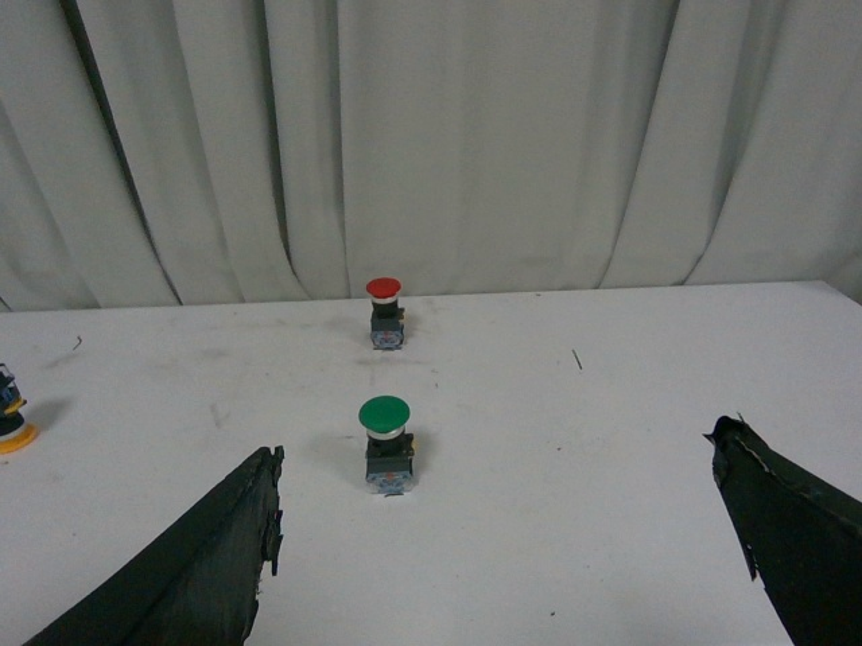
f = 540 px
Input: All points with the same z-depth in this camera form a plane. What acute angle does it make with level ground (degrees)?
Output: 59°
